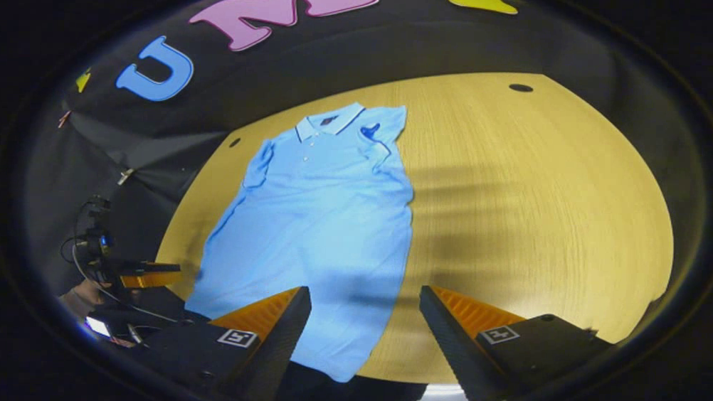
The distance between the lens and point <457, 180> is 28.9 cm.
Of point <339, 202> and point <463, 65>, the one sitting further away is point <463, 65>.
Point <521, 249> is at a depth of 20.1 cm.
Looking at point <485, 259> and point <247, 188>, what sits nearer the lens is point <485, 259>.
